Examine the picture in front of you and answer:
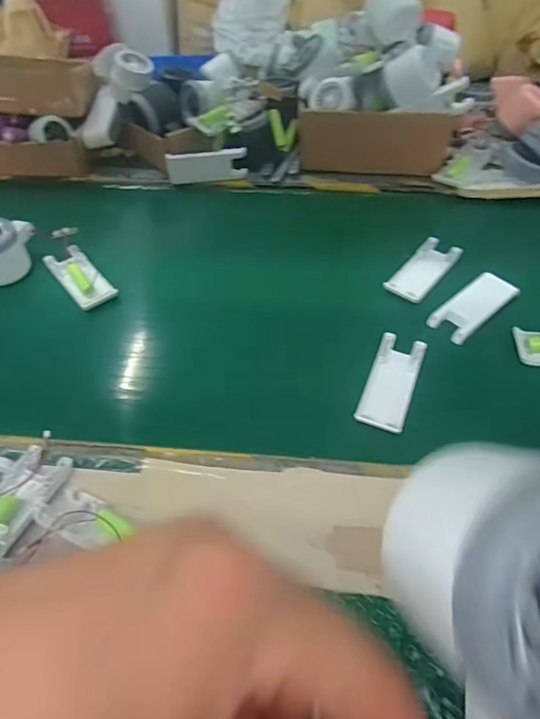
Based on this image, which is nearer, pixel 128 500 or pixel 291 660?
pixel 291 660

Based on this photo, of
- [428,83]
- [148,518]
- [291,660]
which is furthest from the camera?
[428,83]

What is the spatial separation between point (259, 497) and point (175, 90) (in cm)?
59.1

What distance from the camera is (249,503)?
0.354 meters

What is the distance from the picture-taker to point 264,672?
9.1 centimetres

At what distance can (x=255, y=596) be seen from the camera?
0.311 ft

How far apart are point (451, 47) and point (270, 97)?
0.836ft

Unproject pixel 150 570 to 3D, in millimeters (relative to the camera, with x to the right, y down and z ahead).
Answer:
(-23, 41, 94)

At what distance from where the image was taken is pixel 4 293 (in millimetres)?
556

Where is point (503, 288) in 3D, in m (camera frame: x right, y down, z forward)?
(0.249, -0.075, 0.510)

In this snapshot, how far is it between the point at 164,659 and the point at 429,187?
2.217 feet

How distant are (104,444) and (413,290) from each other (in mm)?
347

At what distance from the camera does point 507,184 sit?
2.125 ft

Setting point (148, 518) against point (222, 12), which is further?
point (222, 12)

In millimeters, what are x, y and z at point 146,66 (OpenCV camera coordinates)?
(-169, -402, 657)

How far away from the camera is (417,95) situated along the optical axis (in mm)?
586

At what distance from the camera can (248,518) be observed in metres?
0.345

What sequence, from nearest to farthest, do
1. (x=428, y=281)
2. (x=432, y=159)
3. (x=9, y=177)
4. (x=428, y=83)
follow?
(x=428, y=281) < (x=428, y=83) < (x=432, y=159) < (x=9, y=177)

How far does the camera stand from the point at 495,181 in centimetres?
65.1

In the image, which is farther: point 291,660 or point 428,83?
point 428,83

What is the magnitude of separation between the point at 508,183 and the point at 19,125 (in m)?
0.669

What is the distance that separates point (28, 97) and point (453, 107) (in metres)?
0.555

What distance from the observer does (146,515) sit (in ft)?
1.133
